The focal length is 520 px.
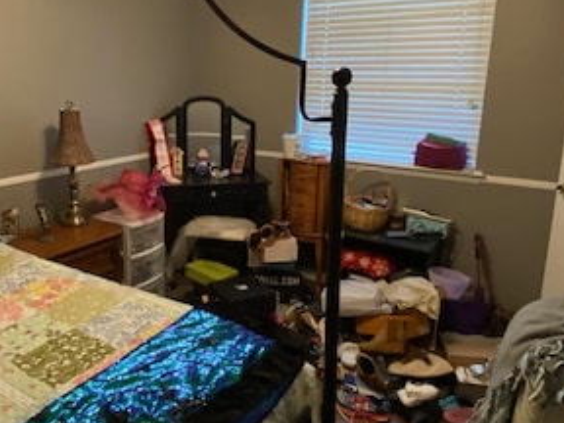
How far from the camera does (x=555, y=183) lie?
299 centimetres

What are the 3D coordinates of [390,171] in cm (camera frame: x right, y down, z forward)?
(65, -27, 336)

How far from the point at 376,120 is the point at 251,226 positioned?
105cm

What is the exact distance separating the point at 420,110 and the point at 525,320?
1.77 metres

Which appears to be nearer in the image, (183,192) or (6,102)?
(6,102)

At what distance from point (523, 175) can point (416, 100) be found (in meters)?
0.72

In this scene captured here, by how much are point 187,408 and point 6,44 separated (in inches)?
86.9

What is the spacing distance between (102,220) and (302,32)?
180cm

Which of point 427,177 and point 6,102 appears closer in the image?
point 6,102

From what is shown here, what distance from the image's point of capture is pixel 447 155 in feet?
10.3

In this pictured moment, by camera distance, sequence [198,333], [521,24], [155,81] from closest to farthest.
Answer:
[198,333] → [521,24] → [155,81]

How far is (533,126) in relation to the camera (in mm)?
2976

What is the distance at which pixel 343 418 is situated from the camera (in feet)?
7.86

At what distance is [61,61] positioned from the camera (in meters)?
2.79

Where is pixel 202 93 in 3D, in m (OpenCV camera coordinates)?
(-0.63, -0.92, 3.87)

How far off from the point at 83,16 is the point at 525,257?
114 inches

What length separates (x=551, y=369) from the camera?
4.91 ft

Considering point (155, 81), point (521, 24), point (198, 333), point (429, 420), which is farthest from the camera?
point (155, 81)

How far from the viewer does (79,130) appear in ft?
8.90

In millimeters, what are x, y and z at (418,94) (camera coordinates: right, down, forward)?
(799, -720, 3235)

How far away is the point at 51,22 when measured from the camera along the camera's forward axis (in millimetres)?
2695

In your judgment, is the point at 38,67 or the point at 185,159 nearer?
the point at 38,67

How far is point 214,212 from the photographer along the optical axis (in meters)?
3.39
